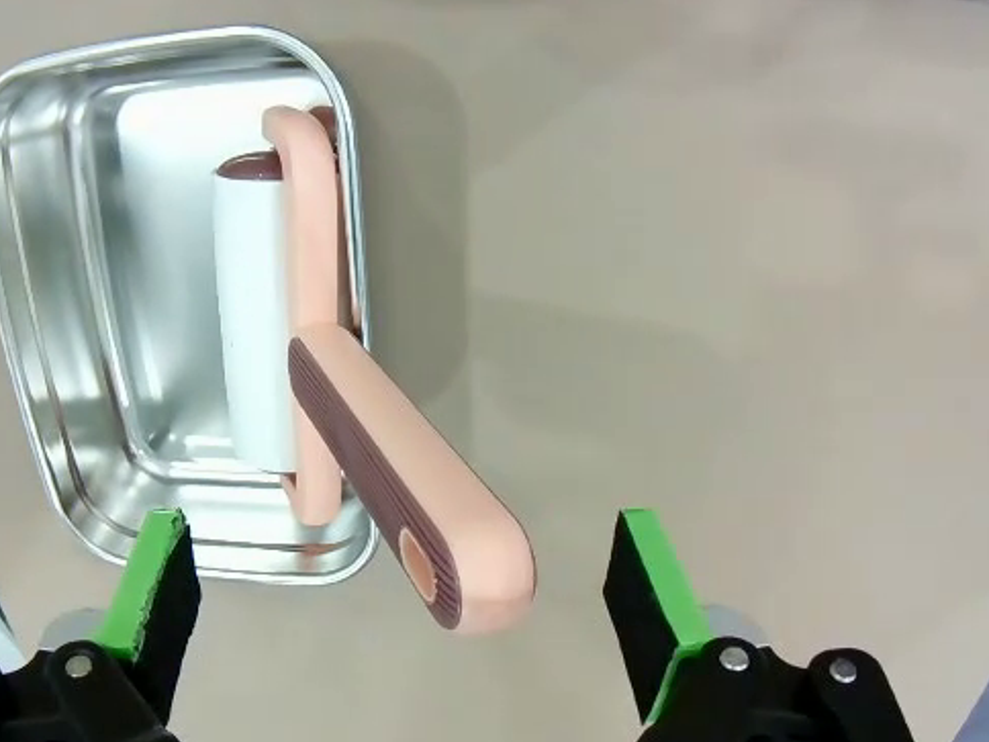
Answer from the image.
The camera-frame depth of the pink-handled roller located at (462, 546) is 0.125 m.
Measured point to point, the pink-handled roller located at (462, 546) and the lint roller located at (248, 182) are 0.130 m apart.
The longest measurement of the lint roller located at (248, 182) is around 0.102 m.
